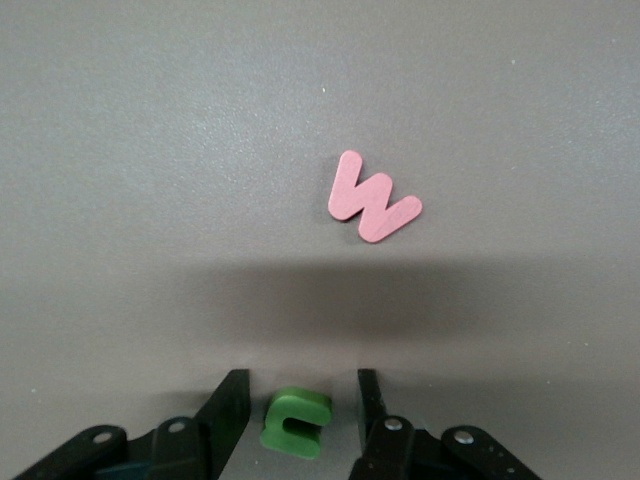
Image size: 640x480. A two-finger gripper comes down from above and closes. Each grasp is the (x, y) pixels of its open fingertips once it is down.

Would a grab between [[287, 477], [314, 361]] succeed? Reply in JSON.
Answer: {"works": true}

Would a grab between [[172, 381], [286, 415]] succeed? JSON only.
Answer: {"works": false, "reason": "finger_hits_object"}

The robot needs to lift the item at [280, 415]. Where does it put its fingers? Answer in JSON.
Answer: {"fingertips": [[239, 402], [352, 433]]}

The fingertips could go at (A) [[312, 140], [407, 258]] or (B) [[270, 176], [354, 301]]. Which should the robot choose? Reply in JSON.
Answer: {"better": "A", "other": "misses"}

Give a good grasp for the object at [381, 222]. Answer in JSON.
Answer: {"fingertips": [[331, 251], [402, 153]]}

